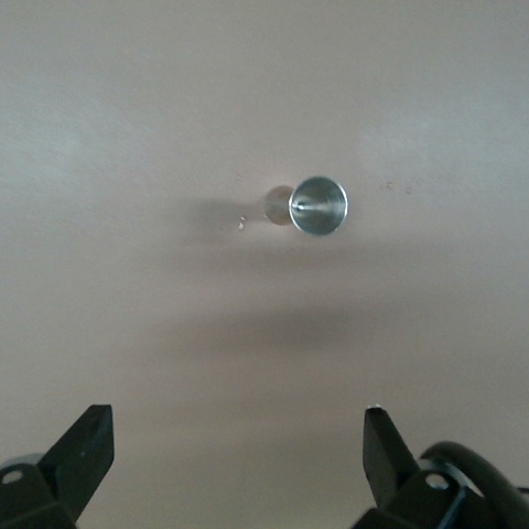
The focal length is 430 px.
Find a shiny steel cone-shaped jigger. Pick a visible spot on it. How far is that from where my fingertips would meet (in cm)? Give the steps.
Where the fingertips would meet: pixel (238, 430), depth ≈ 16.4 cm
Shiny steel cone-shaped jigger: pixel (314, 204), depth ≈ 34.6 cm
Forward = object depth - fingertip depth = 34.6 - 16.4 = 18.2 cm
Right of the fingertips ≈ 5.0 cm
Down from the fingertips ≈ -11.5 cm
Distance = sqrt(forward^2 + right^2 + down^2) = sqrt(18.2^2 + 5.0^2 + (-11.5)^2) = 22.1 cm
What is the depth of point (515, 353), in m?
0.546
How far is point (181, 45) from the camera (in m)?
0.405
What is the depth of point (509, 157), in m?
0.498
